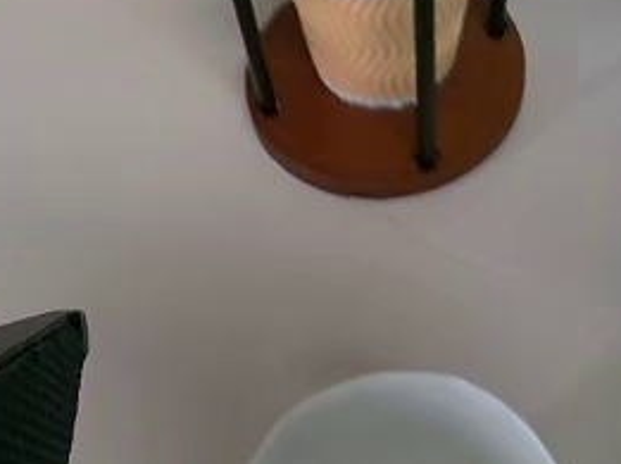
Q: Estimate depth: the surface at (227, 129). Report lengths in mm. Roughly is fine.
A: The camera is 369 millimeters from the surface at (227, 129).
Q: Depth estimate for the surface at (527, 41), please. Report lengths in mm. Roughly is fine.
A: It's about 368 millimeters away.
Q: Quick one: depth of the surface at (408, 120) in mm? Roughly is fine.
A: It's 348 millimeters away.
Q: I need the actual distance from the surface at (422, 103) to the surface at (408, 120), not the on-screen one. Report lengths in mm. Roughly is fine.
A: Looks like 42 millimeters.
